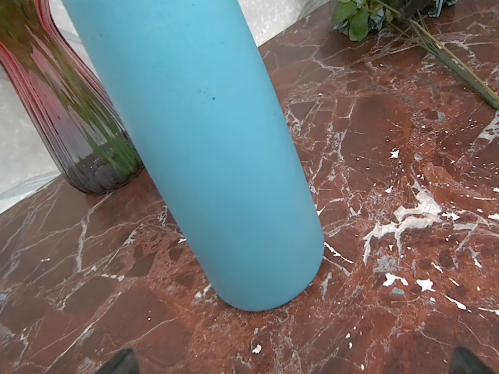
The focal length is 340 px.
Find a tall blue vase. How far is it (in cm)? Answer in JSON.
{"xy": [159, 22], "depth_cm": 14.1}
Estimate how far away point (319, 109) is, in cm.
45.0
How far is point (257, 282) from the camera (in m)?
0.236
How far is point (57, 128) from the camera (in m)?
0.378
